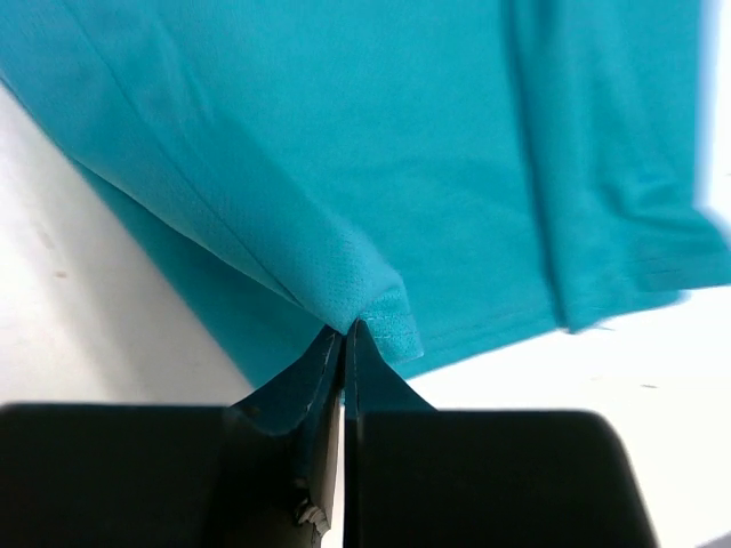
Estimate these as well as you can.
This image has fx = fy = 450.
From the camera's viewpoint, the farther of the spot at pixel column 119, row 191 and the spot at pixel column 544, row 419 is the spot at pixel column 119, row 191.
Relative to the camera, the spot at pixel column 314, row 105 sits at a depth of 16.9 cm.
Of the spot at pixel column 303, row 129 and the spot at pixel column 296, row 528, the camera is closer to the spot at pixel column 296, row 528.
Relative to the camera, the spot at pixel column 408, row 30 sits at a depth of 16.7 cm.
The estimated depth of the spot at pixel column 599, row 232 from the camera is 20.6 cm.
